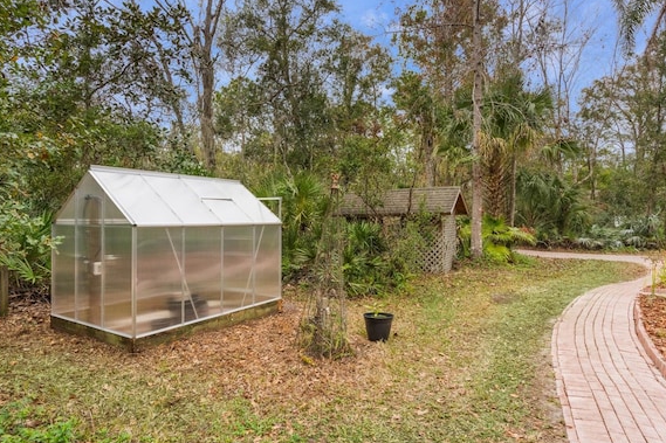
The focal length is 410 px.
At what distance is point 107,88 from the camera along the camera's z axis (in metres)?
10.6

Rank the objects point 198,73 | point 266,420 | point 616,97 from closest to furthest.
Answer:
point 266,420 → point 198,73 → point 616,97

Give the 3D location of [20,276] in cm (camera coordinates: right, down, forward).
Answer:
(-576, 101, 763)

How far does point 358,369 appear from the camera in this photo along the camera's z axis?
499 cm

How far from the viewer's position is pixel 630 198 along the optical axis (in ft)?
68.5

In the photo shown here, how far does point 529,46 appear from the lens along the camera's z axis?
729 inches

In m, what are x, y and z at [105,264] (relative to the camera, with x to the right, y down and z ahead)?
(-3.05, 0.58, 5.54)

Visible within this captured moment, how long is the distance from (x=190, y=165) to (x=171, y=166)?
47cm

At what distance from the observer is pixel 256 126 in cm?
1941

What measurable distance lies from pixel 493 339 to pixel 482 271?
18.3ft

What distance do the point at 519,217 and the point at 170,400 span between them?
17.5m

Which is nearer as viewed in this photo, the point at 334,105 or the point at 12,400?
the point at 12,400

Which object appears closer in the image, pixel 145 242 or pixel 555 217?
pixel 145 242

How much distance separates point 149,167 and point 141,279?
7.06 metres

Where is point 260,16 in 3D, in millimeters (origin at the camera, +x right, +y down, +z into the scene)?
(-2982, -8434, 16838)

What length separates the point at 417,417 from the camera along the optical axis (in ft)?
12.8

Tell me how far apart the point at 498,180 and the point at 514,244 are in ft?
8.85

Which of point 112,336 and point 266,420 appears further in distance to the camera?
point 112,336

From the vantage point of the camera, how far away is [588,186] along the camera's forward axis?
26.0 m

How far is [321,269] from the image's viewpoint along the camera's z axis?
5.51 m

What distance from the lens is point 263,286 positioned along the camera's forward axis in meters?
7.24

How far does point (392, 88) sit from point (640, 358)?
15.4 m

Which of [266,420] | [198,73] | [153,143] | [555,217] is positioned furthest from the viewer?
[555,217]
